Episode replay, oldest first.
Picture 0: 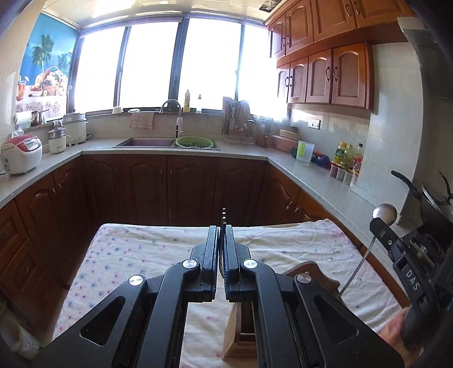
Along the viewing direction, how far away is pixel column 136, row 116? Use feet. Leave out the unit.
4.8
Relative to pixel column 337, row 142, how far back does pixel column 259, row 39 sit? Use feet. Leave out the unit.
1.1
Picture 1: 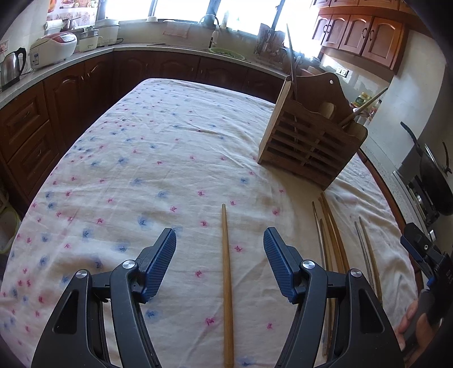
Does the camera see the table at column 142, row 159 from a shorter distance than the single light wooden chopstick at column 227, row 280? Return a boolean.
False
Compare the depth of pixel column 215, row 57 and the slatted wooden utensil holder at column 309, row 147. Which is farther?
pixel column 215, row 57
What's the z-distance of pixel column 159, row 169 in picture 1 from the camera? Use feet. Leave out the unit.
0.7
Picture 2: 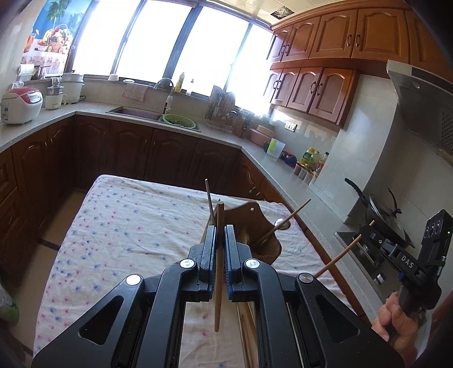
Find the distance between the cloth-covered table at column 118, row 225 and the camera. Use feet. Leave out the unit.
1.2
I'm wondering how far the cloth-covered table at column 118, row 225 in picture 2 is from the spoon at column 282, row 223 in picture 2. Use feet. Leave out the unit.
1.3
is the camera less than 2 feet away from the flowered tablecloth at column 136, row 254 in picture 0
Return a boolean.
True
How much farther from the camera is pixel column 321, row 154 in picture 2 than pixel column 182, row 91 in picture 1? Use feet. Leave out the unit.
2.6
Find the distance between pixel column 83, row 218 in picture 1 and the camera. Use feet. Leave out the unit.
0.5
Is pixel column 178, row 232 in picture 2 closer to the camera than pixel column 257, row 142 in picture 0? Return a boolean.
True
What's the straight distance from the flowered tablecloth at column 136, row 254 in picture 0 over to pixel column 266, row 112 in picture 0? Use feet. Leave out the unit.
6.1
